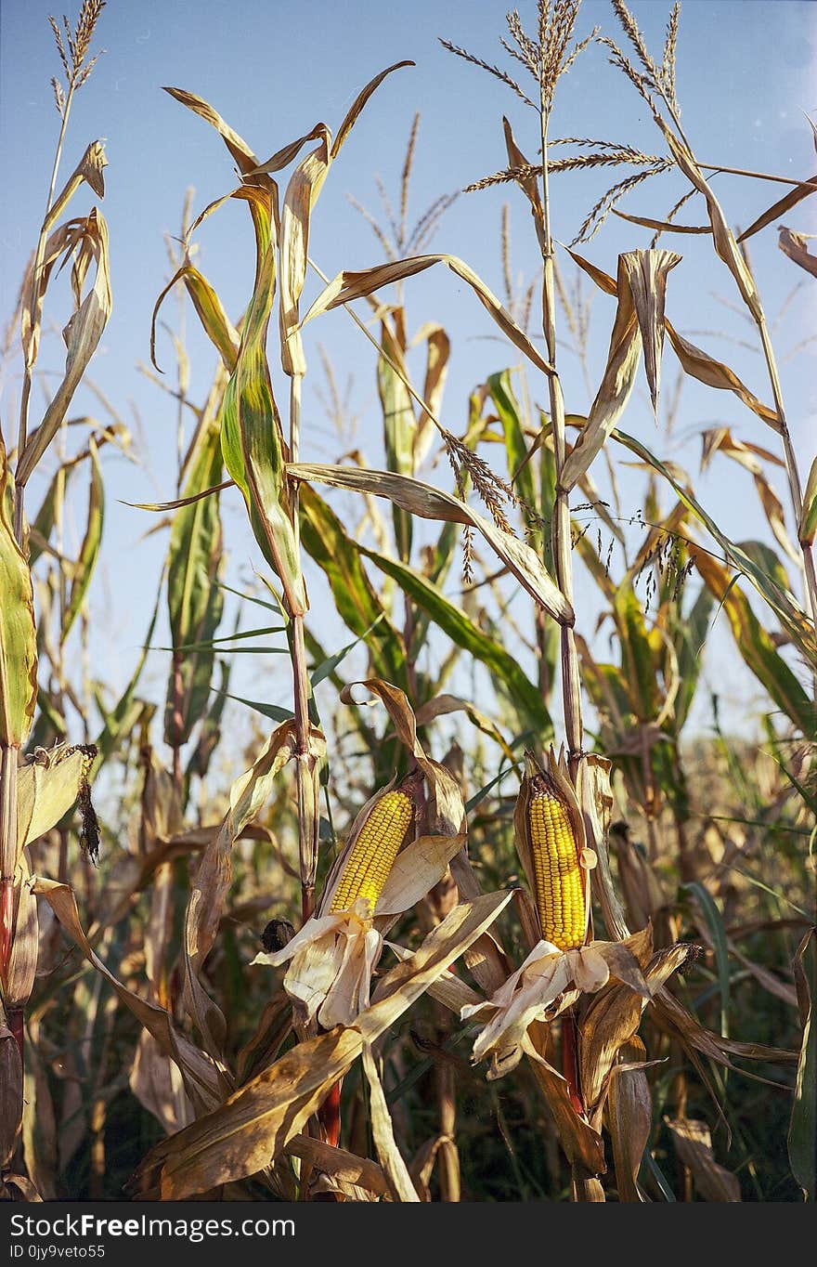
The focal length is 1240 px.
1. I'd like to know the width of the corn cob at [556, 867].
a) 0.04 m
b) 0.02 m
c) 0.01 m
a) 0.04 m
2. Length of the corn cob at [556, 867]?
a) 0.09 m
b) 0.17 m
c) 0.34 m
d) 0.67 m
b) 0.17 m
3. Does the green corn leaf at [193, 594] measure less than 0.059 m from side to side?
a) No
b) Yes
a) No
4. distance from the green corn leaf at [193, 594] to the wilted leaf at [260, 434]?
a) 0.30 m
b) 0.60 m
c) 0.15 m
b) 0.60 m
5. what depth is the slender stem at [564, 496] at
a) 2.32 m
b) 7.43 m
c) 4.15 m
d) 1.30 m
d) 1.30 m
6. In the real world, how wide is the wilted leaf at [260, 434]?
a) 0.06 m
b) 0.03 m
a) 0.06 m
